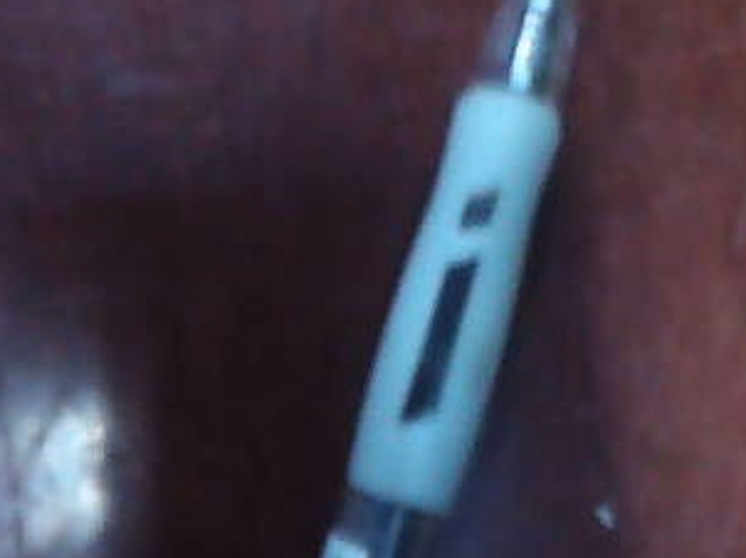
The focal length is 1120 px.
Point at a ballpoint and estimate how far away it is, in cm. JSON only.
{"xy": [448, 327], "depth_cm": 10.1}
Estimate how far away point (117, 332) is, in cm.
10.9
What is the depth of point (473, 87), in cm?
11.2
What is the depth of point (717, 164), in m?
0.12
